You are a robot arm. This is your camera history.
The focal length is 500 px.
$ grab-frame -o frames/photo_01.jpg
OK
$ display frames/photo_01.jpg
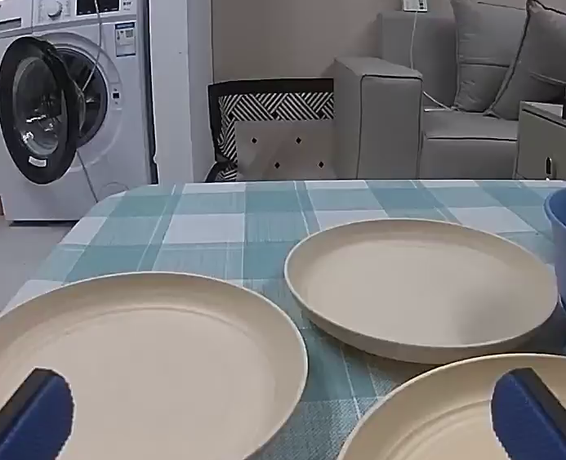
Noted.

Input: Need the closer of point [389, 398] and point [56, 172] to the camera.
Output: point [389, 398]
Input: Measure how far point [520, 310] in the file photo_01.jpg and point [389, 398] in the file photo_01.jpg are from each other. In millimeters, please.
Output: 158 mm
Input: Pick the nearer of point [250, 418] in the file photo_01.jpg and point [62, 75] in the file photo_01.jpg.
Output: point [250, 418] in the file photo_01.jpg
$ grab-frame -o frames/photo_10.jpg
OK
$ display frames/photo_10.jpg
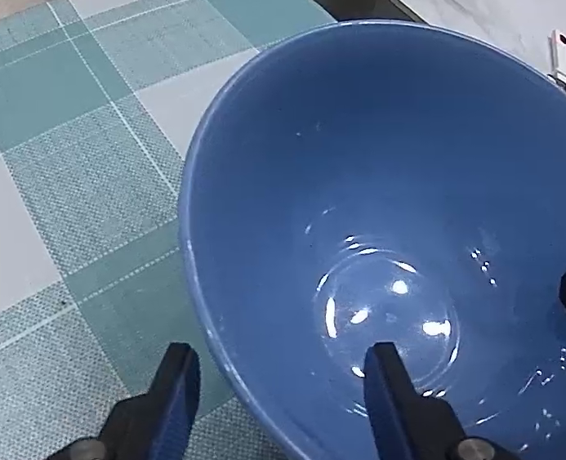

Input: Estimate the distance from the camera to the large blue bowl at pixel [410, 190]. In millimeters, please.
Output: 201 mm
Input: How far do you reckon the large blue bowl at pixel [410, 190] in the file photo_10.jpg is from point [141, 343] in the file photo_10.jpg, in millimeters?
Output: 123 mm
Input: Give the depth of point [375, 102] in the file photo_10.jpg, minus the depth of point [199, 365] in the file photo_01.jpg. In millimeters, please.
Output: -100 mm
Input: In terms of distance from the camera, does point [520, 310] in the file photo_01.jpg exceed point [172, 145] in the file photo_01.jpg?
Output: no
